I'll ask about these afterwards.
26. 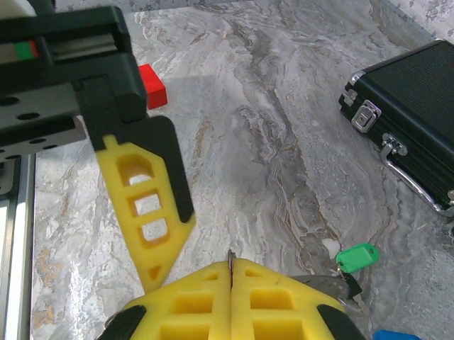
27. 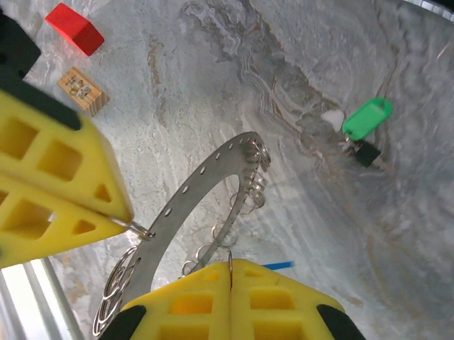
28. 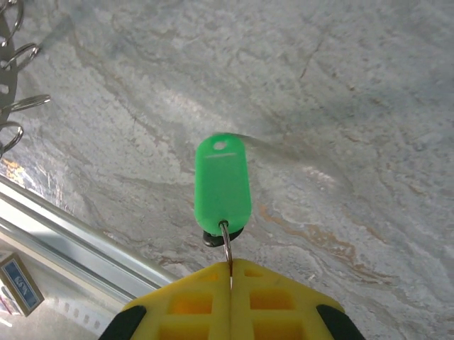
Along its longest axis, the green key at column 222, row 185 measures 4.9 cm.
